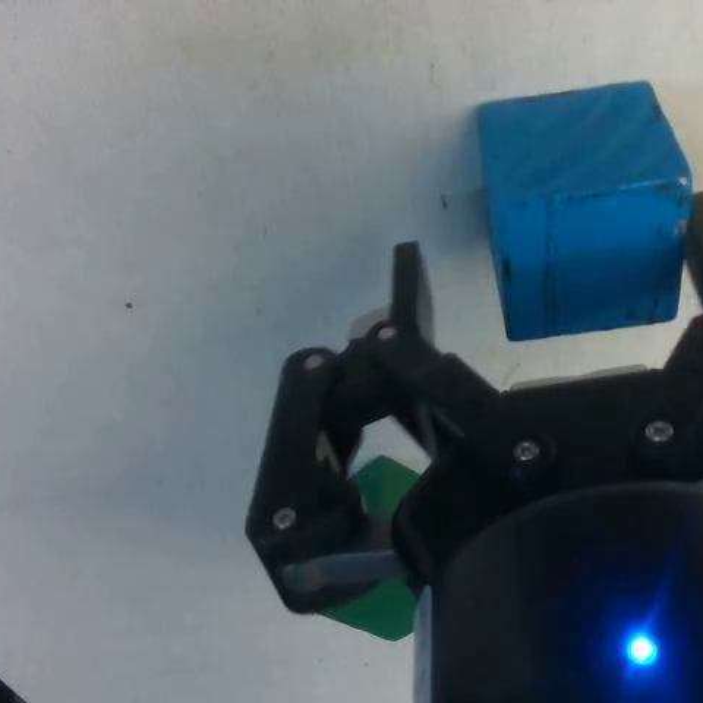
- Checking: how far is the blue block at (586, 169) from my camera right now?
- Looks like 0.225 meters.
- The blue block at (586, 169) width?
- 0.049 meters, roughly.
